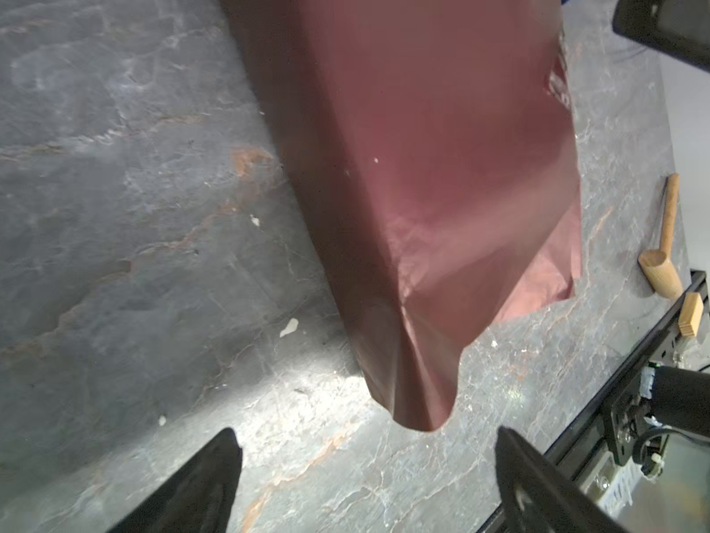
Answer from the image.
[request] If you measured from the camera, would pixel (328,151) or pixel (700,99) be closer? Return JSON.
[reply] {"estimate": "pixel (328,151)"}
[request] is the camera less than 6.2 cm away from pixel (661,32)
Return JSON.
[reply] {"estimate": false}
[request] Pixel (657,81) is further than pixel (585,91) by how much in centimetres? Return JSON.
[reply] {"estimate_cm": 10}
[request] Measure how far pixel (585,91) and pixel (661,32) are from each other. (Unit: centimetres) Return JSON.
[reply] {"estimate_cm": 27}
